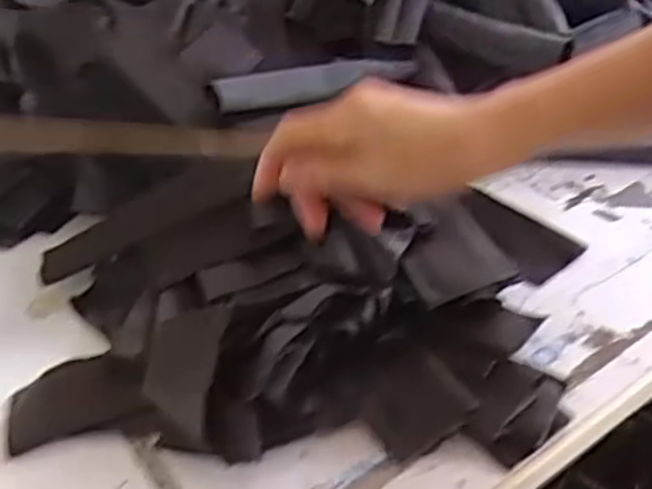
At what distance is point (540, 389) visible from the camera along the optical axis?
0.426 metres

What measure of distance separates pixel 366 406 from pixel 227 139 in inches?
6.43

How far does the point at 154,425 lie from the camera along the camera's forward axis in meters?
0.433

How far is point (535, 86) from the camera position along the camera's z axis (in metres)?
0.440

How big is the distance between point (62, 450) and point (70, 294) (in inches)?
5.01

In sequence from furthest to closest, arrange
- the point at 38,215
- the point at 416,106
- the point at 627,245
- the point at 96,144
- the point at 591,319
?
the point at 38,215
the point at 627,245
the point at 591,319
the point at 416,106
the point at 96,144

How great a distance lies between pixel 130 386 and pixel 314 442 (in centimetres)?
11.4

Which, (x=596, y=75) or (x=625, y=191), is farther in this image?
(x=625, y=191)

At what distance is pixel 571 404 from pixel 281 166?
0.206 metres

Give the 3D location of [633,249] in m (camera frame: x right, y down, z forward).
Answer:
(0.205, 0.003, 0.530)

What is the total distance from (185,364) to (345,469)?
106 mm

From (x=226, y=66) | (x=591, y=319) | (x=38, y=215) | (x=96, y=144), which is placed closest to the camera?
(x=96, y=144)

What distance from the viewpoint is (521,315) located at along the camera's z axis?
0.480m

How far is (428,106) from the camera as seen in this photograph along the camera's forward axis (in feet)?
1.430

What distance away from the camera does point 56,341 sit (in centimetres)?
50.2

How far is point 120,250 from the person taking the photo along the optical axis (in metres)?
0.532

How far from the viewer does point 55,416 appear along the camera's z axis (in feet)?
1.492

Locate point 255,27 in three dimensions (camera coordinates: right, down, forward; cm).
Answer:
(-6.3, -19.4, 70.6)

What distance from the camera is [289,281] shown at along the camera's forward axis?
0.481 metres

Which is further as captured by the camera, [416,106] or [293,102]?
[293,102]

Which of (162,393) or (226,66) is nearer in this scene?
(162,393)

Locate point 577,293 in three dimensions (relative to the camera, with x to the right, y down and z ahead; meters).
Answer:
(0.158, 0.031, 0.499)

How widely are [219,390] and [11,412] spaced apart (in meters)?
0.141
